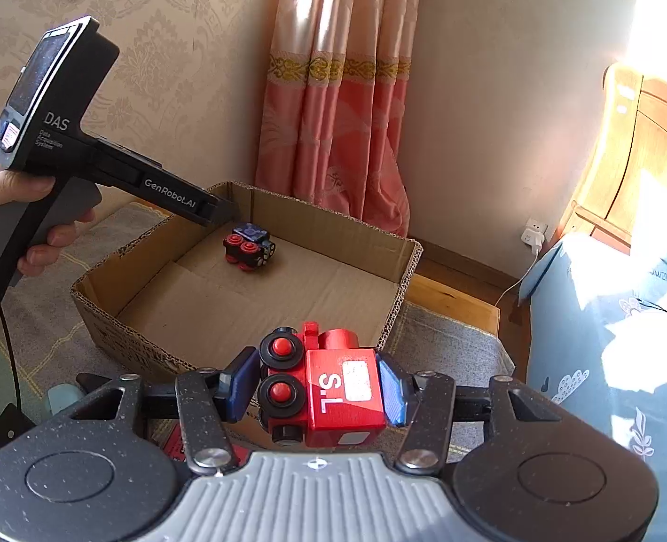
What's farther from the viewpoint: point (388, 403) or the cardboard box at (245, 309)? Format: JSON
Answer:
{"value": "cardboard box at (245, 309)"}
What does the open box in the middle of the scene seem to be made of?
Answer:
It seems to be made of brown corrugated cardboard.
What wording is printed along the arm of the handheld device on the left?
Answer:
The arm is marked with the words "GenRobot.AI".
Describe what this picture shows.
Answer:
A gripper holds a red toy vehicle in front of an open box with another small toy inside, while a hand holds a second device at the left in a sunlit bedroom.
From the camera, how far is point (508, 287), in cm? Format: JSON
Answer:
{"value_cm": 134.5}
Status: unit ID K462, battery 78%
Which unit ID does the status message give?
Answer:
The unit ID is K462.
